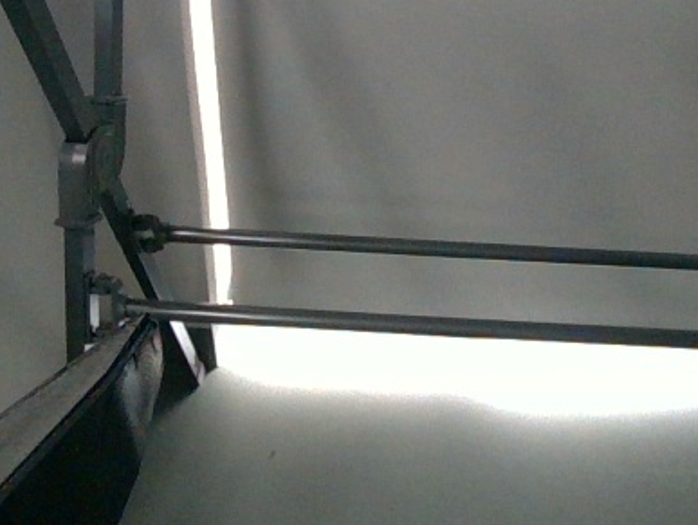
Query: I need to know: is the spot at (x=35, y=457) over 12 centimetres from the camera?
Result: Nope
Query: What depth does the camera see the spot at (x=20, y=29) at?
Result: 71.7 centimetres
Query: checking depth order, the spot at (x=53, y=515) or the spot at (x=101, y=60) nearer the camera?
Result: The spot at (x=53, y=515)
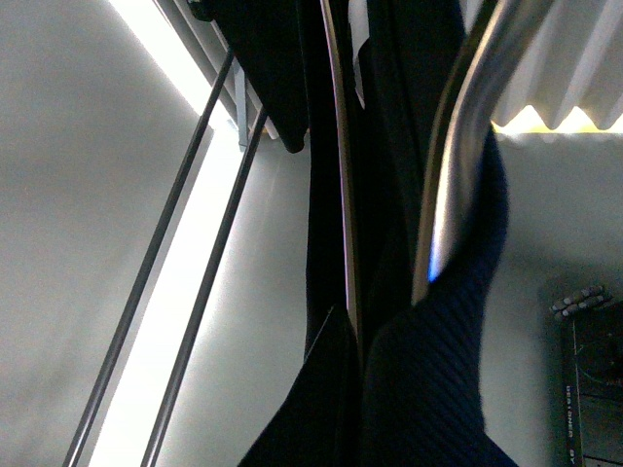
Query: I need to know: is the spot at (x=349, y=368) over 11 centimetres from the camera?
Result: Nope
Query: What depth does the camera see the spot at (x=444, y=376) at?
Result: 6.9 centimetres
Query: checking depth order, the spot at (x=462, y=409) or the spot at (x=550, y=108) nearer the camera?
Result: The spot at (x=462, y=409)
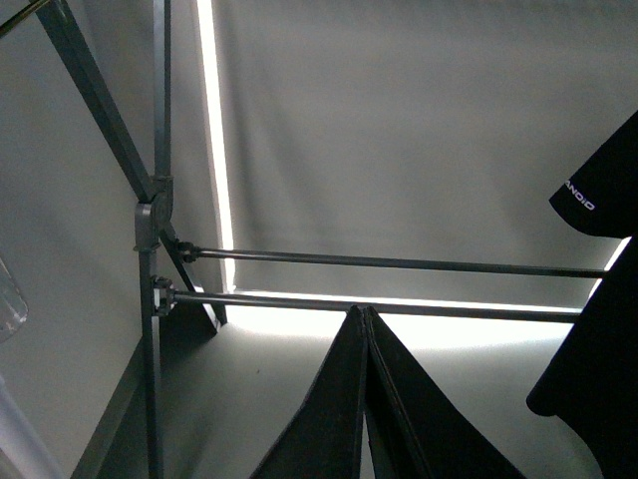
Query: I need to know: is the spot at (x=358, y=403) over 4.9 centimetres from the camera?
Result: Yep
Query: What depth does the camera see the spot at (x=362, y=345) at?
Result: 8.2 centimetres
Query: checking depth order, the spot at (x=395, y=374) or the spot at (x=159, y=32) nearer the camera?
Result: The spot at (x=395, y=374)
